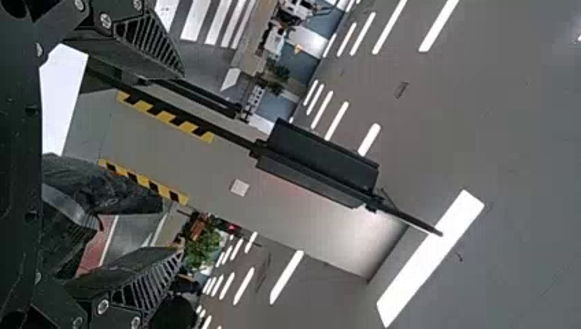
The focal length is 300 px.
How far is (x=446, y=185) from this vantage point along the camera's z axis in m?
2.459

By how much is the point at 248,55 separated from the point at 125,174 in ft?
15.159

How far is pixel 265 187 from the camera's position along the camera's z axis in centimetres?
248.1

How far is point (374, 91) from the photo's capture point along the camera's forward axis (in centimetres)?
509.0

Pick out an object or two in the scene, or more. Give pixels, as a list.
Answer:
- crumpled package [110, 184]

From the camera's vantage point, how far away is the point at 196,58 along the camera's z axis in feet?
11.453

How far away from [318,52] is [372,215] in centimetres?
994.6

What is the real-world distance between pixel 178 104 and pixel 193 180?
63.2 centimetres

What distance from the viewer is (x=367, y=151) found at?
13.994 feet

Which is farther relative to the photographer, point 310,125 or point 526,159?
point 310,125

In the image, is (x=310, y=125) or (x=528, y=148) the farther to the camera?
(x=310, y=125)

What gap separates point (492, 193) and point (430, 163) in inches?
32.09

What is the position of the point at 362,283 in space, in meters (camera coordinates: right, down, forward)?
(0.706, 1.194, 2.930)

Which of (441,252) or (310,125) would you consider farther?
(310,125)

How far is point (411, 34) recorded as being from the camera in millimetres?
4616

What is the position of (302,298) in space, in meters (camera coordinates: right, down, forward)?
(0.153, 1.887, 4.114)

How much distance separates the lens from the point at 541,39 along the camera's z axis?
2.176 meters

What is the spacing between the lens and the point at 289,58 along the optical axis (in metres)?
11.445
